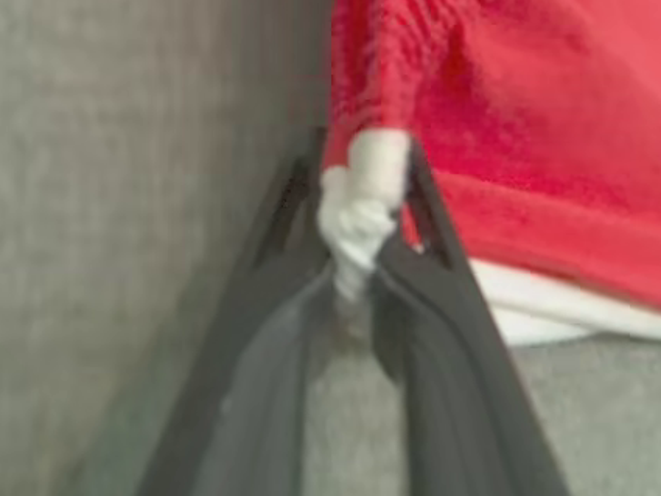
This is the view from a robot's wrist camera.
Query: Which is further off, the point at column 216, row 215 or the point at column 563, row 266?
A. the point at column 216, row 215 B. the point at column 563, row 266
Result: B.
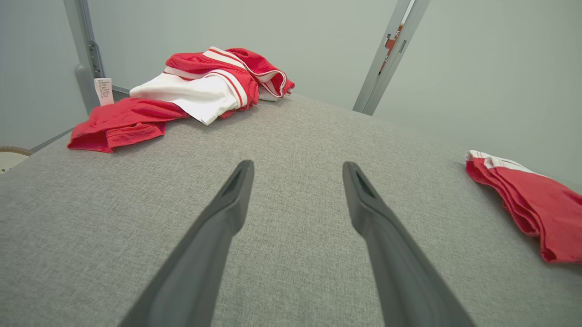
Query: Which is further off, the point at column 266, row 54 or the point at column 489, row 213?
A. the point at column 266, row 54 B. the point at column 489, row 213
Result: A.
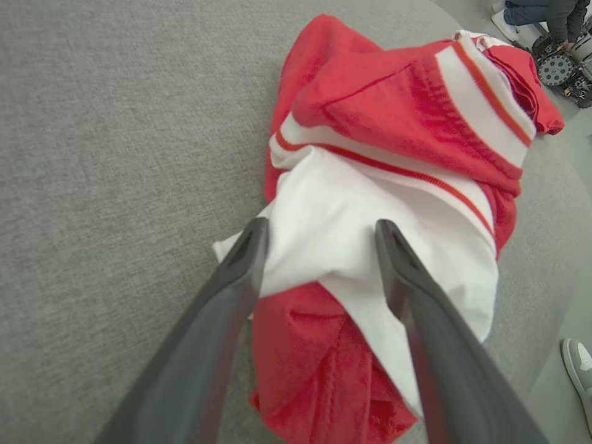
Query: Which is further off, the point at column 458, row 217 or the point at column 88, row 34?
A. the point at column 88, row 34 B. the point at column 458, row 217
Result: A.
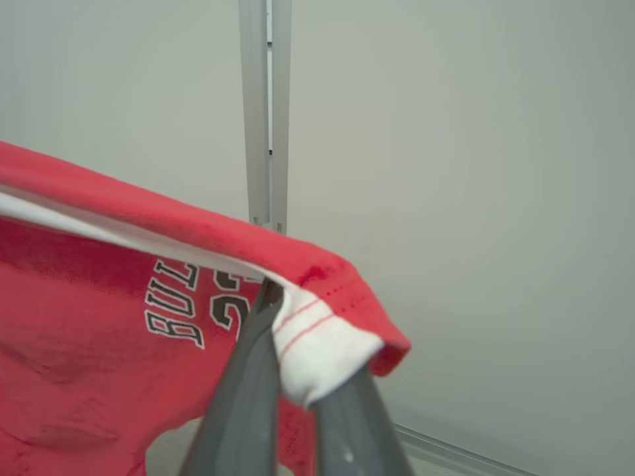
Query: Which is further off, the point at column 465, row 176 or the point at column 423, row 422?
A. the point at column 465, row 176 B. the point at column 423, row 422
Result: B.
